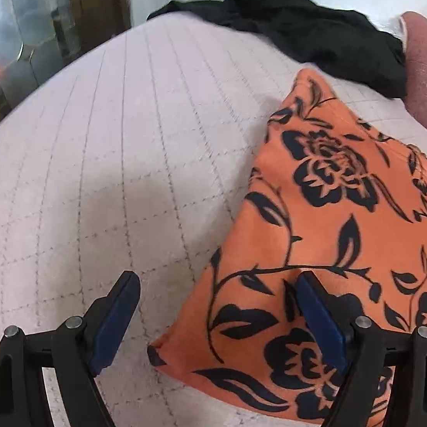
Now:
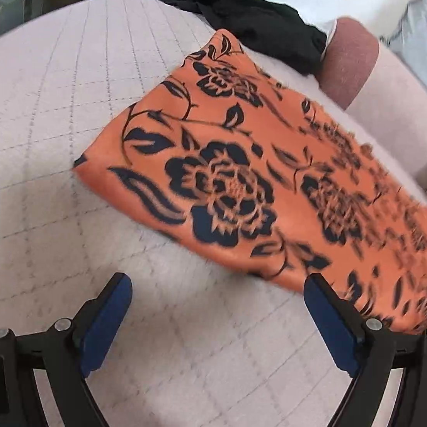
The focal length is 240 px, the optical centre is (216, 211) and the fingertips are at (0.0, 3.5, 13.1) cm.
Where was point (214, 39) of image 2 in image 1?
[299, 87]
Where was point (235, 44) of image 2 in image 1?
[326, 89]
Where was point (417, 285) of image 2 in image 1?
out of view
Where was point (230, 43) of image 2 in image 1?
[320, 89]
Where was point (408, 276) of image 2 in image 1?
out of view
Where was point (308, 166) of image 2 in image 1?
[425, 279]
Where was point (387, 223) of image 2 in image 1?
out of view
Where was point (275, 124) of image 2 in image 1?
[393, 226]
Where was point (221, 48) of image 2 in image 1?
[310, 99]
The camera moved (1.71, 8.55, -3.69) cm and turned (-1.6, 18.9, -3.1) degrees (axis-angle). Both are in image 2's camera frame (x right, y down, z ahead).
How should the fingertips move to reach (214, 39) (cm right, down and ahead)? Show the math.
Match in image 1: (299, 87)
Lens distortion: too large to triangulate
Estimated depth ≈ 21.1 cm
Right of the camera ≈ -0.2 cm
Down from the camera ≈ -18.5 cm
Offset = (right, down, depth) - fingertips = (-0.2, -18.5, 21.1) - (0.0, 3.5, 13.1) = (-0.2, -22.0, 8.0) cm
Would the fingertips close on that exact spot? no
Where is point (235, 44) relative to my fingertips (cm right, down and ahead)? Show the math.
Match in image 1: (326, 89)
Lens distortion: too large to triangulate
Estimated depth ≈ 22.4 cm
Right of the camera ≈ 2.1 cm
Down from the camera ≈ -18.9 cm
Offset = (right, down, depth) - fingertips = (2.1, -18.9, 22.4) - (0.0, 3.5, 13.1) = (2.1, -22.4, 9.3) cm
Would the fingertips close on that exact spot? no
